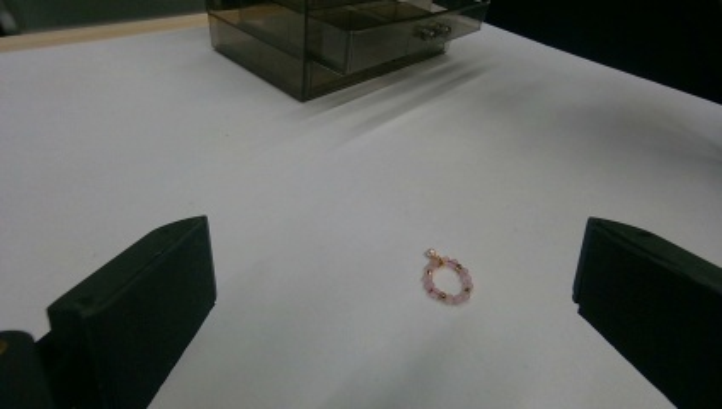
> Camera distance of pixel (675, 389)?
approximately 7.1cm
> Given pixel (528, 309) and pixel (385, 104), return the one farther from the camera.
pixel (385, 104)
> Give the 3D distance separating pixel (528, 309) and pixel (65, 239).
approximately 23.5cm
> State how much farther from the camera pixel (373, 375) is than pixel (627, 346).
approximately 7.4cm
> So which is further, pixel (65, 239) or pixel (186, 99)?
pixel (186, 99)
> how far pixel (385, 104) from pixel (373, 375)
approximately 24.1cm
